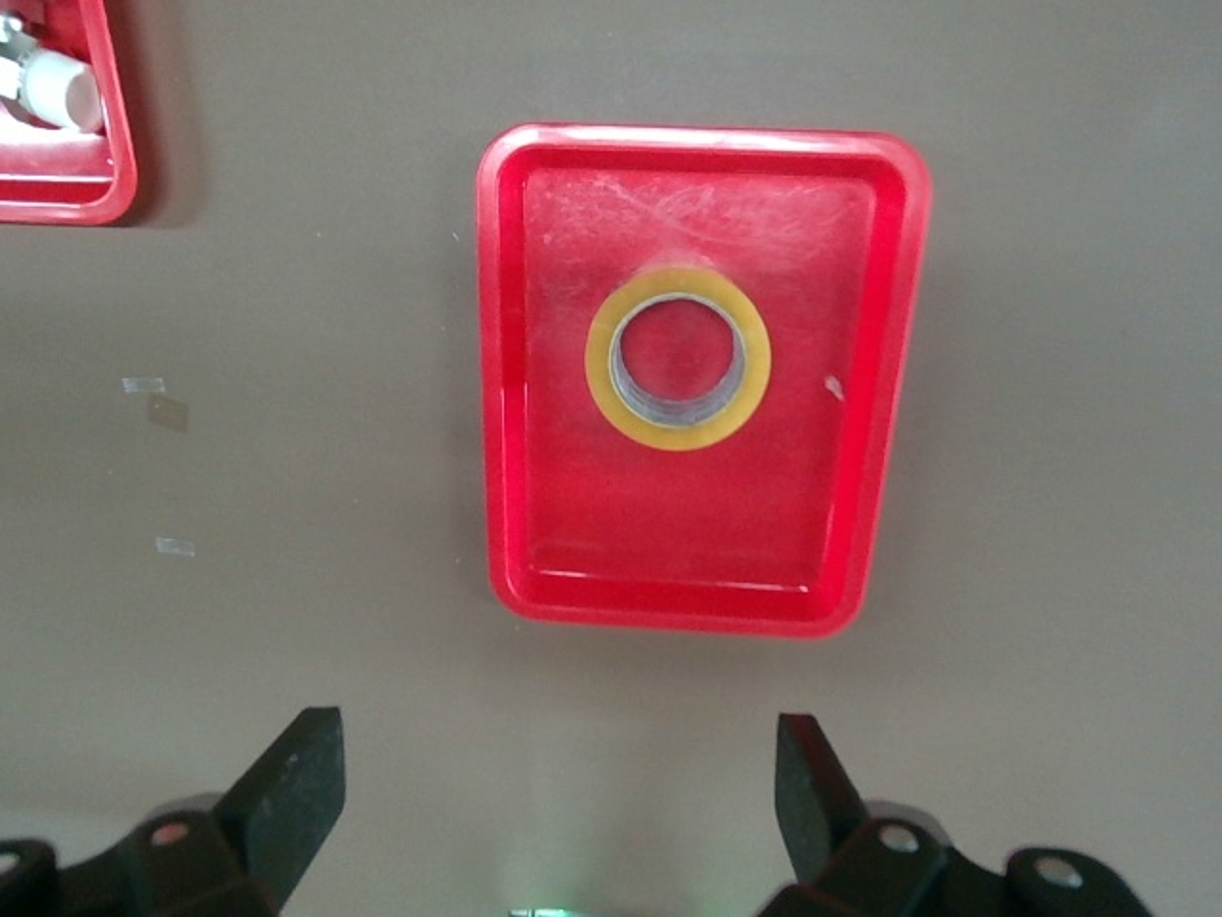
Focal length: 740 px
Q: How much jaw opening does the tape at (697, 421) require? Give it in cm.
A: Around 11.0 centimeters across.
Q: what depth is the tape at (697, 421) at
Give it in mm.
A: 466 millimeters or so.
